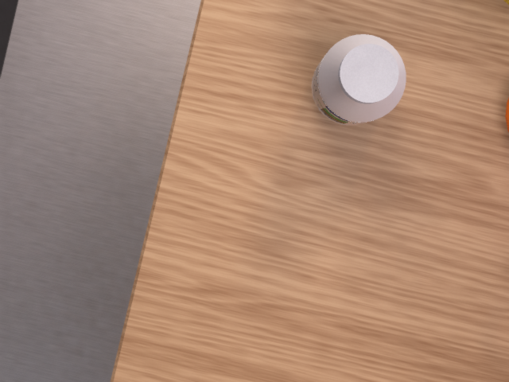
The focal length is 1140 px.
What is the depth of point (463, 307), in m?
0.704
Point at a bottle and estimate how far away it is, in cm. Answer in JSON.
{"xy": [359, 80], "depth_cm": 58.0}
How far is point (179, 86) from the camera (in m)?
1.299
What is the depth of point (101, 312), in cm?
130.8
